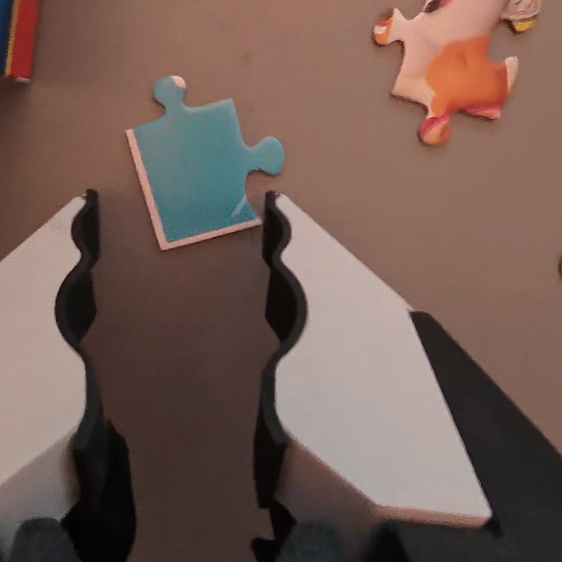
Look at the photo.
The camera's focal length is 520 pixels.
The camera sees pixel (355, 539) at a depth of 0.069 m.
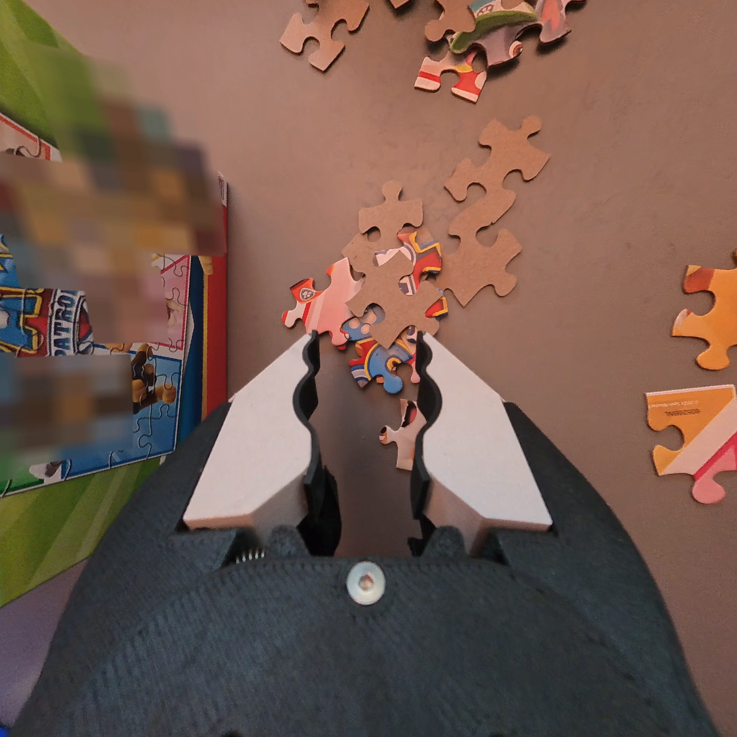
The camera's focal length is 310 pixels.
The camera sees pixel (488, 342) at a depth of 0.158 m.
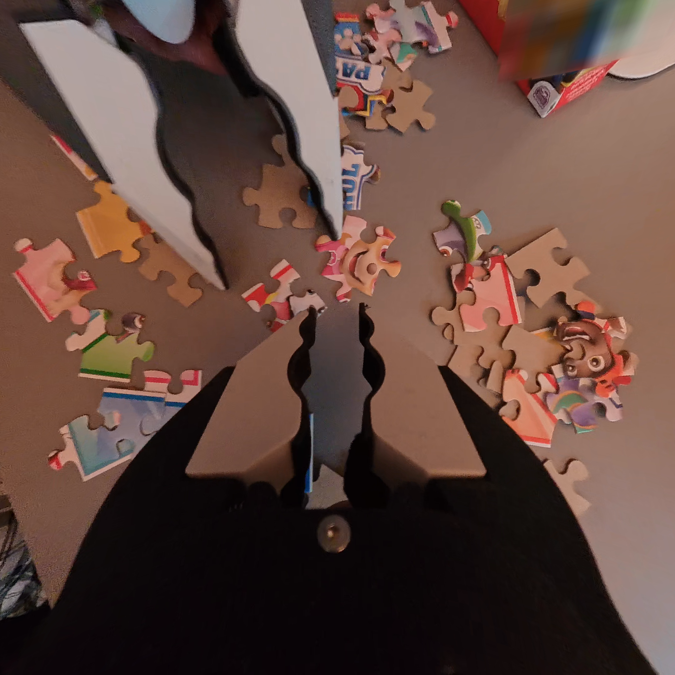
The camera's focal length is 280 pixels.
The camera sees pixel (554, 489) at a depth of 0.060 m.
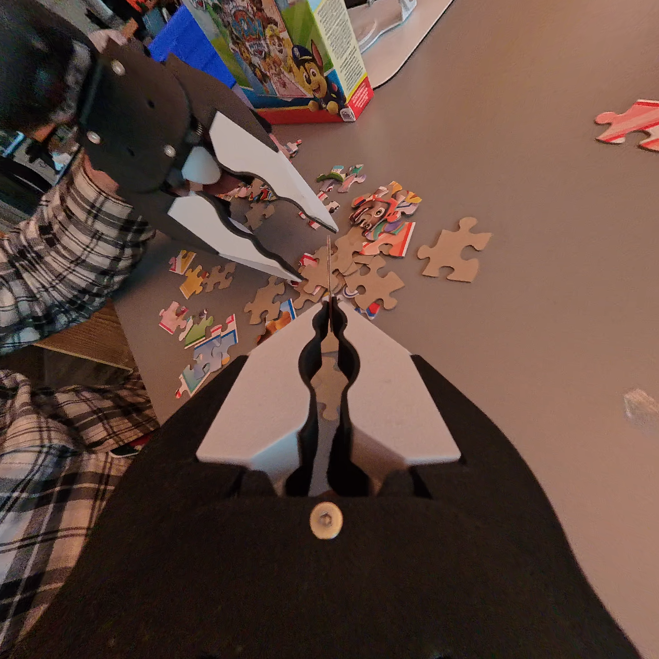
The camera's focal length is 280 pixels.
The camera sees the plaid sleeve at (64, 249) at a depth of 0.315 m.
